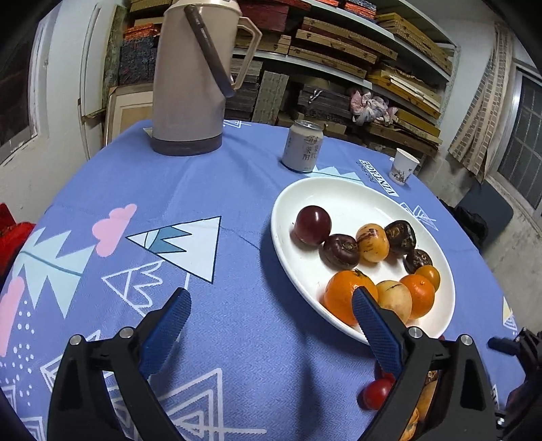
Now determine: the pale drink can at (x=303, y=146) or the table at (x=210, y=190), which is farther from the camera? I think the pale drink can.
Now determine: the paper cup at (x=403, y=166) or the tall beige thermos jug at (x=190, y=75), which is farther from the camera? I think the paper cup.
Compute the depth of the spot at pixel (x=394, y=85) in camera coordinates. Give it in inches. 38 inches or so.
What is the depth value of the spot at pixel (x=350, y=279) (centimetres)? It's 15 centimetres away.
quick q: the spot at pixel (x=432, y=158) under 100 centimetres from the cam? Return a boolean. false
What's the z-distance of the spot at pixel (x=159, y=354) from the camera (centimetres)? Its depth is about 7 centimetres.
